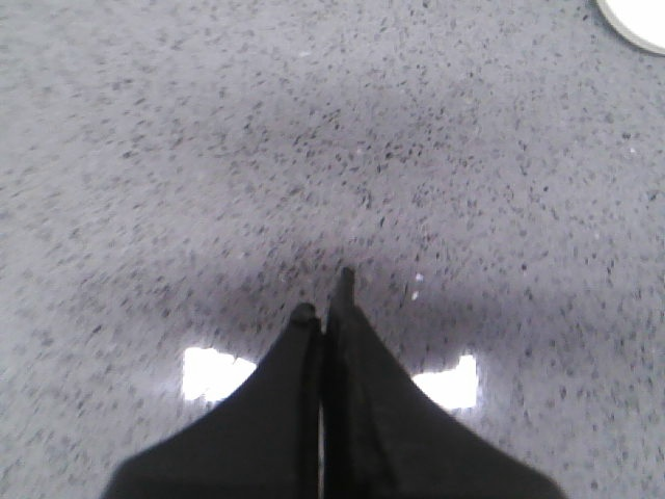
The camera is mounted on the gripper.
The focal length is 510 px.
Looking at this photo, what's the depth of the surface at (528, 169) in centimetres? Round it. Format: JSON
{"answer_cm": 20}
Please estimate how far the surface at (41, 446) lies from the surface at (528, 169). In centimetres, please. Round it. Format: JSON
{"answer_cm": 22}
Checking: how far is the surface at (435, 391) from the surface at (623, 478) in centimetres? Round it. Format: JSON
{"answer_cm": 8}
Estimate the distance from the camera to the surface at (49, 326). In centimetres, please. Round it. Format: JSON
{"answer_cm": 20}
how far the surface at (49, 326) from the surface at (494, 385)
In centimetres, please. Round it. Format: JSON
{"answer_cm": 17}
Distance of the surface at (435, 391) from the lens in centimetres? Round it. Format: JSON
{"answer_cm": 19}
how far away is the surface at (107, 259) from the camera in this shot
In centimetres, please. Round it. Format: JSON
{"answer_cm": 20}
